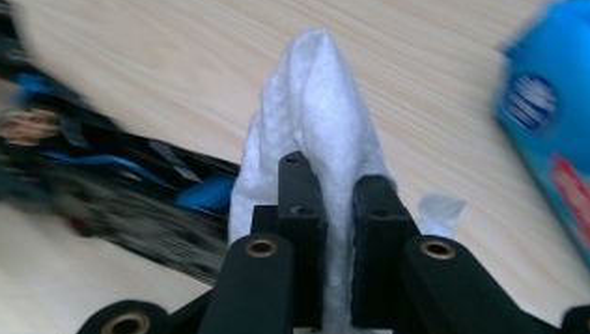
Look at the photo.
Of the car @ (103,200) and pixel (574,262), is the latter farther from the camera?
yes
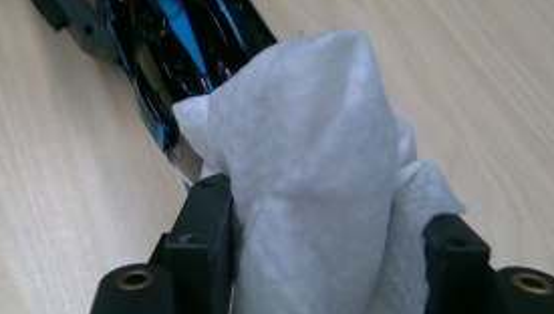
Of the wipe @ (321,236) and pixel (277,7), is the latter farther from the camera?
yes
